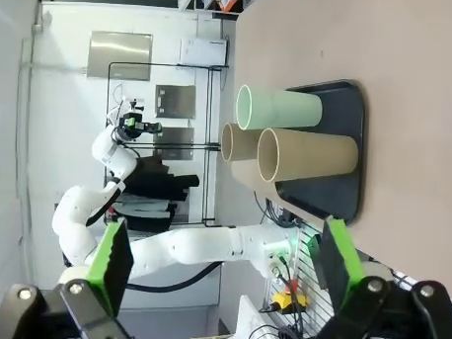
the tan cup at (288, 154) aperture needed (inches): 2.8
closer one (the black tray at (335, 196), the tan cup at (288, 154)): tan cup
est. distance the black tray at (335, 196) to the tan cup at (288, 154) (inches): 7.2
